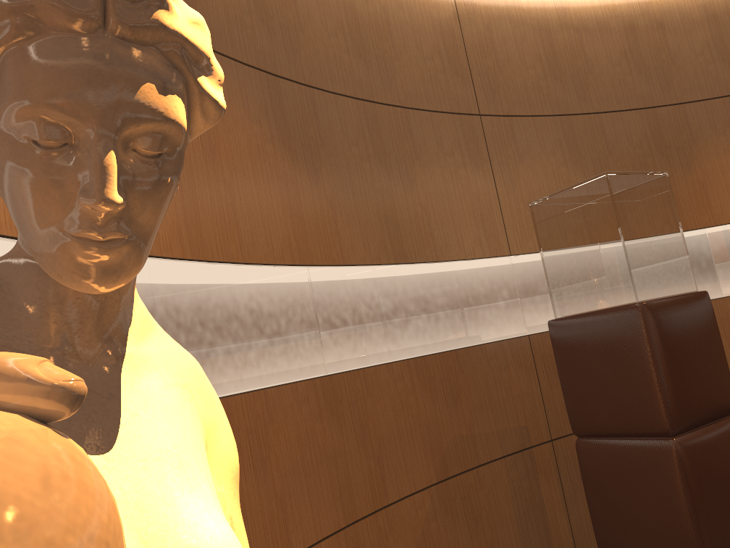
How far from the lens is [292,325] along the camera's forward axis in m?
2.21

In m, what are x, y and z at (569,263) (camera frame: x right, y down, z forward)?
(0.83, -0.04, 2.59)

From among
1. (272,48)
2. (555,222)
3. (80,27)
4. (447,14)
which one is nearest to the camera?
(80,27)

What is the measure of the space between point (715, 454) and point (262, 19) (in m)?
2.33

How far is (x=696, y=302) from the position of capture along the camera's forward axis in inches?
97.3

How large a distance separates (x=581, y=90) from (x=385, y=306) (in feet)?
6.29

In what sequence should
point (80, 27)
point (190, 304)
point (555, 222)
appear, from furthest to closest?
point (555, 222), point (190, 304), point (80, 27)

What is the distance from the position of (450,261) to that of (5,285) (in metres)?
2.58

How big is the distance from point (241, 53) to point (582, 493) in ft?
8.28

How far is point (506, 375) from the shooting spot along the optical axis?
3.03 meters

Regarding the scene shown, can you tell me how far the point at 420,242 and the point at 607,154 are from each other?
1.44 metres

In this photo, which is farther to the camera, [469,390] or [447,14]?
[447,14]

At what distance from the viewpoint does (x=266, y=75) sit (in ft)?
7.88

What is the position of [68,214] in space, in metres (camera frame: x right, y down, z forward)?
(-0.20, -0.04, 0.44)

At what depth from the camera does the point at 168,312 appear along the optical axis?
1731mm

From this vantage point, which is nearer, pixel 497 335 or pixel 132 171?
pixel 132 171

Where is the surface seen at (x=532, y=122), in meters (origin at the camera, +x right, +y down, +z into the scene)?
(0.91, -0.82, 3.48)

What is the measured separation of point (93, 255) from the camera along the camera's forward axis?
45 cm

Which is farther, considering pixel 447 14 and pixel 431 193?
pixel 447 14

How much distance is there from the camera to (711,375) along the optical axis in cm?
241

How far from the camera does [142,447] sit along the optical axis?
0.49 meters

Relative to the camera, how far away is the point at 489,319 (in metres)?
3.05

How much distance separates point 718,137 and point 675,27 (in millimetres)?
708
